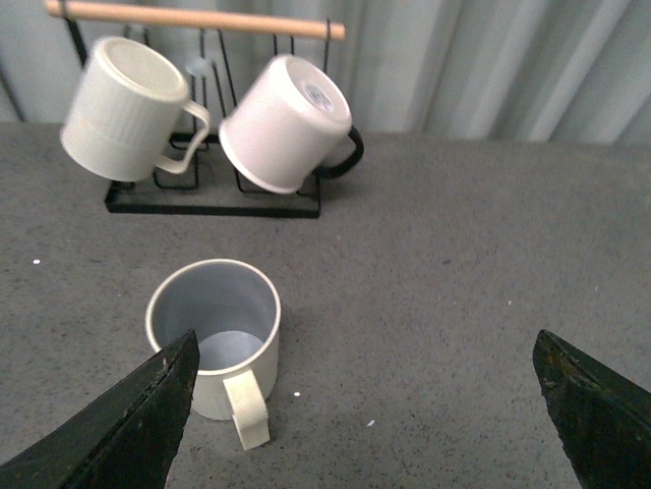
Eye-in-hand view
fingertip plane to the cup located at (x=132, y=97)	253 mm.
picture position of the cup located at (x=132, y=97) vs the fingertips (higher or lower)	Higher.
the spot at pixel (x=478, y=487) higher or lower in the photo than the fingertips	Lower.
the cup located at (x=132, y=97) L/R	Left.
